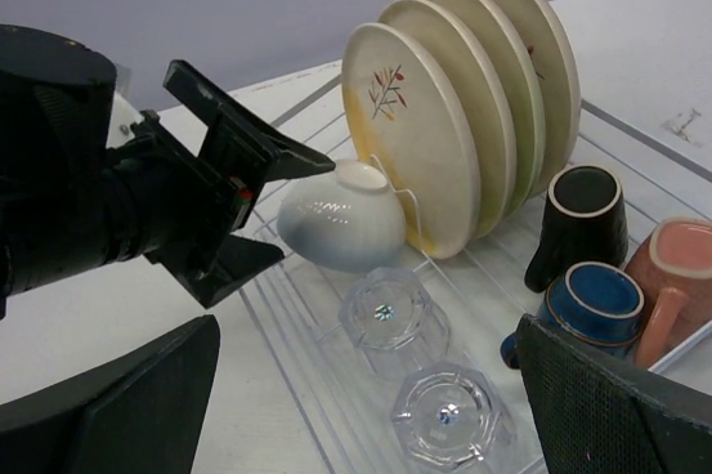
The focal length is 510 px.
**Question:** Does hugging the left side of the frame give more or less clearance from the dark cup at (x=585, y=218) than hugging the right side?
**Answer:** more

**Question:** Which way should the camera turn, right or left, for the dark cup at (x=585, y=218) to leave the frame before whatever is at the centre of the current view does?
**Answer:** left

